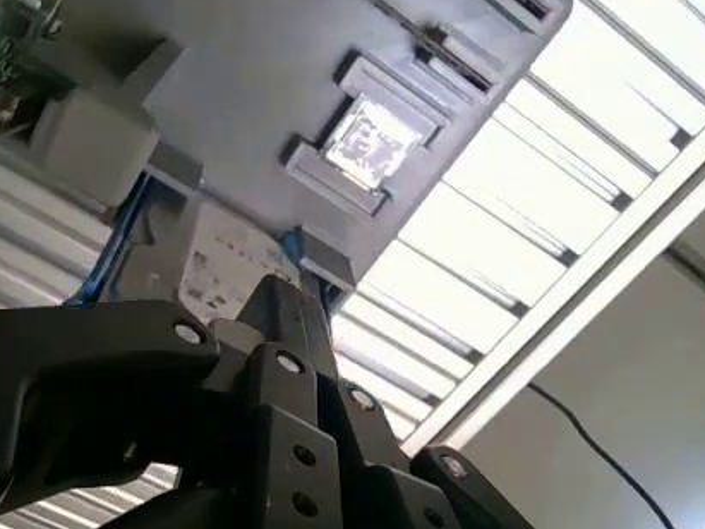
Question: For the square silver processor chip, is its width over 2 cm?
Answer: Yes

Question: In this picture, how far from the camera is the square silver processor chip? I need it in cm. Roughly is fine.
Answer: About 33 cm

